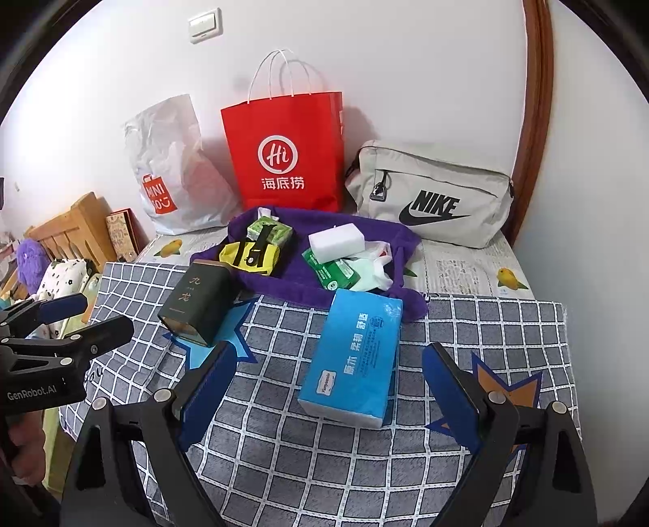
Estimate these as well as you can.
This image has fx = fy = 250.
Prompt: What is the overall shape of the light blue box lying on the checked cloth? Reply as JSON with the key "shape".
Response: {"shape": "rectangular"}

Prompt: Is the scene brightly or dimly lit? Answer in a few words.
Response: Brightly lit

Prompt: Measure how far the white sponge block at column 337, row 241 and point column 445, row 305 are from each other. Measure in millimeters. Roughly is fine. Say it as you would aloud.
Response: One hundred ninety-six millimetres.

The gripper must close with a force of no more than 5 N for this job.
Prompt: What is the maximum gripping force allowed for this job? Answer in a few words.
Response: 5 N

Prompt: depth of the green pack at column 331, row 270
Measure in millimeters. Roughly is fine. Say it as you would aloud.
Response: Four hundred two millimetres.

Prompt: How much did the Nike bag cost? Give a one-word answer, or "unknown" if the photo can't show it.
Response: Unknown

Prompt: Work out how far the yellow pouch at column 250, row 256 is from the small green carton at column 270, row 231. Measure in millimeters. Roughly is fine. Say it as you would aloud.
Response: Sixty millimetres.

